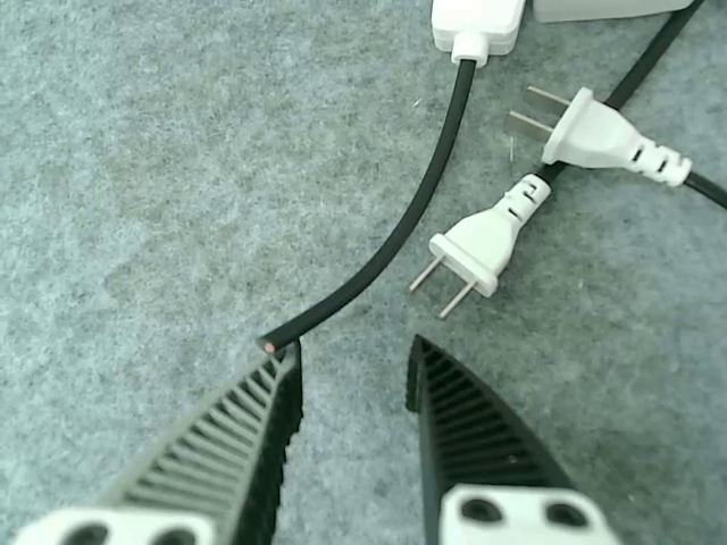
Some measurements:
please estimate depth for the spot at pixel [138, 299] Roughly 182 millimeters from the viewpoint.
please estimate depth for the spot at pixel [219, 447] Roughly 89 millimeters from the viewpoint.
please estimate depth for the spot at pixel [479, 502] Roughly 76 millimeters from the viewpoint.
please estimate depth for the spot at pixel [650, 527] Roughly 141 millimeters from the viewpoint.
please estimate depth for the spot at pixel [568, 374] Roughly 153 millimeters from the viewpoint.
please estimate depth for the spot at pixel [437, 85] Roughly 182 millimeters from the viewpoint.
